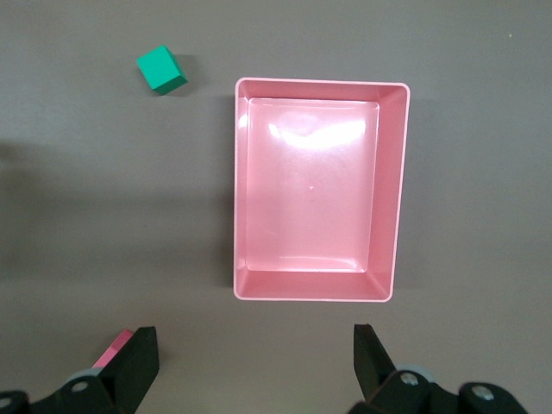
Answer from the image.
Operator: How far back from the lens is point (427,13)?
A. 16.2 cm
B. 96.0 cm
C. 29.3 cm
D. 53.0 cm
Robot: D.
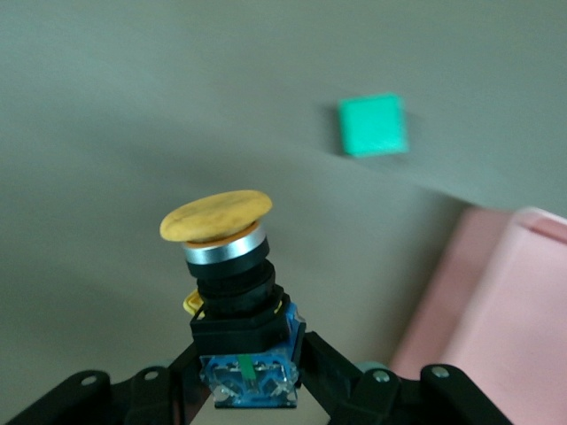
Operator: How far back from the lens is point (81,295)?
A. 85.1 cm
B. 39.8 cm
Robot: B.
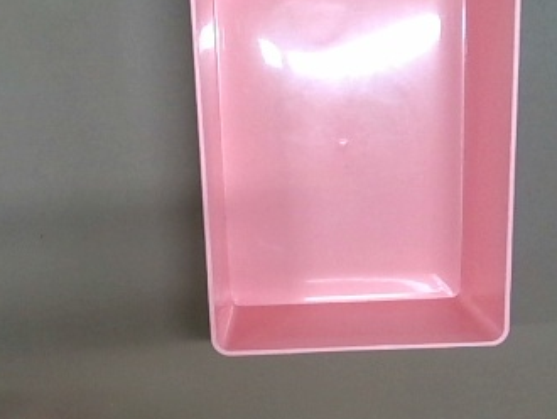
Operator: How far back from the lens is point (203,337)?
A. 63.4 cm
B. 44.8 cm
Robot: A.
